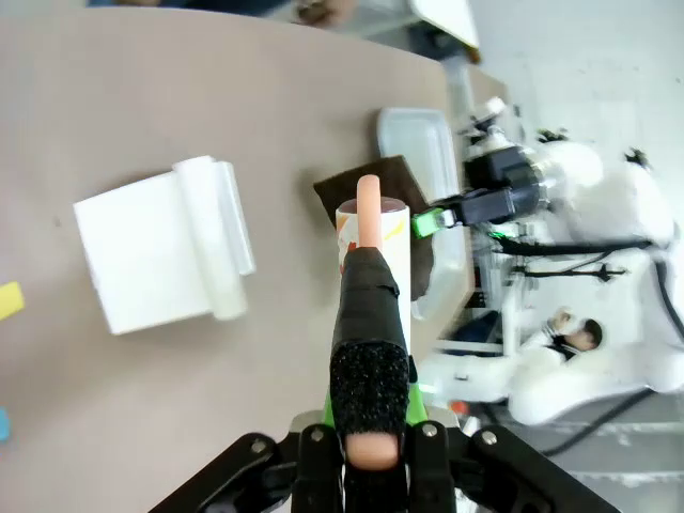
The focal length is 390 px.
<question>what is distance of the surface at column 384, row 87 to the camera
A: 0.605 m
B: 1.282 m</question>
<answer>A: 0.605 m</answer>
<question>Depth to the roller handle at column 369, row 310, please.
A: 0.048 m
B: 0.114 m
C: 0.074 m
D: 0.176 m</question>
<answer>B: 0.114 m</answer>
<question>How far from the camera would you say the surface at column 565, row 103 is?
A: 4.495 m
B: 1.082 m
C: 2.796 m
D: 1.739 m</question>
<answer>C: 2.796 m</answer>
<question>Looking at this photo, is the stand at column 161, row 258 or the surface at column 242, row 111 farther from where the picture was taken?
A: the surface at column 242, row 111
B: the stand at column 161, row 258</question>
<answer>A: the surface at column 242, row 111</answer>
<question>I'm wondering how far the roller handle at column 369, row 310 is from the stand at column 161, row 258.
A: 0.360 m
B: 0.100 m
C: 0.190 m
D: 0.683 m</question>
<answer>C: 0.190 m</answer>
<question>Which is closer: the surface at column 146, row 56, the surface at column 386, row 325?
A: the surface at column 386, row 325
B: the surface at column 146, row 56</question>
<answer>A: the surface at column 386, row 325</answer>
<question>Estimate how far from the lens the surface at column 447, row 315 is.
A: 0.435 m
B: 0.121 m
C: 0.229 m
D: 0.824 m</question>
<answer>D: 0.824 m</answer>
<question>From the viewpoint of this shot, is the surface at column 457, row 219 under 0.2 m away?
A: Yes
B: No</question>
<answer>B: No</answer>
